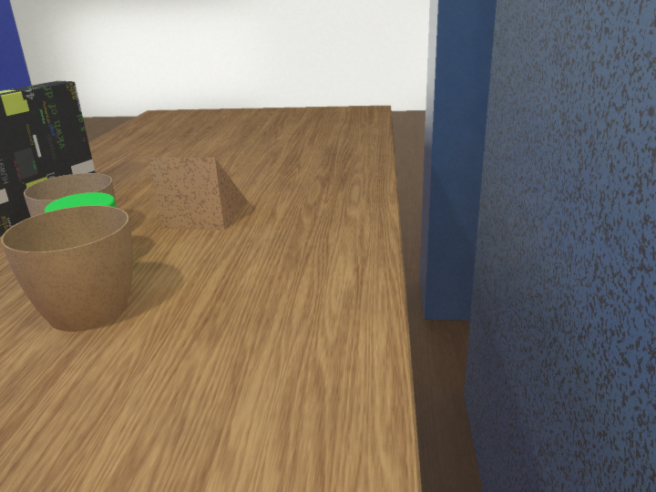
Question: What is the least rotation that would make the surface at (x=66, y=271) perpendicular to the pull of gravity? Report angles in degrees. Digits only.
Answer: 86

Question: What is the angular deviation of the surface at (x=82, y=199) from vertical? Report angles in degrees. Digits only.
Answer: 90

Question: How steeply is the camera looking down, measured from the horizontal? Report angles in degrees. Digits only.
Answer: 25

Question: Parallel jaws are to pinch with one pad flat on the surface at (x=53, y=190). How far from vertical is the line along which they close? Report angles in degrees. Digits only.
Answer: 89

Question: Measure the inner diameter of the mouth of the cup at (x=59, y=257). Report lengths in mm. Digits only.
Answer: 91

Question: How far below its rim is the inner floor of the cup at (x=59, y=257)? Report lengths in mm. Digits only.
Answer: 76

